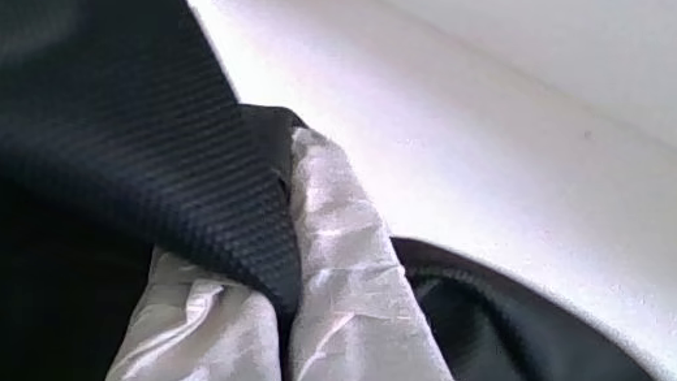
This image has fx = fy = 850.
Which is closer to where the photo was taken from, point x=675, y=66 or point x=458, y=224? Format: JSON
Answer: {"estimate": "point x=458, y=224"}
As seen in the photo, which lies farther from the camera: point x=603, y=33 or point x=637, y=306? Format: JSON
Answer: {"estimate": "point x=603, y=33"}
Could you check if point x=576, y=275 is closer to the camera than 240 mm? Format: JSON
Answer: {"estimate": false}
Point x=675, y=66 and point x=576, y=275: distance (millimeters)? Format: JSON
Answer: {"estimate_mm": 209}
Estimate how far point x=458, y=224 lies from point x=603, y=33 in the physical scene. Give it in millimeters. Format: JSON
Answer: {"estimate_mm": 219}
